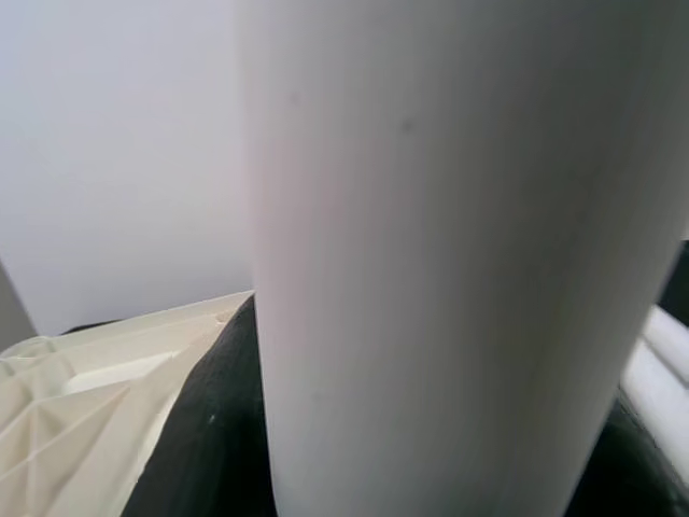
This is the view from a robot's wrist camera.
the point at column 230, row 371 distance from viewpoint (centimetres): 6
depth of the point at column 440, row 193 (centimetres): 5
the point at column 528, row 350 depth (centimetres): 5
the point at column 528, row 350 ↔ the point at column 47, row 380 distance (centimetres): 47
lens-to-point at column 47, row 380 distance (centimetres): 40
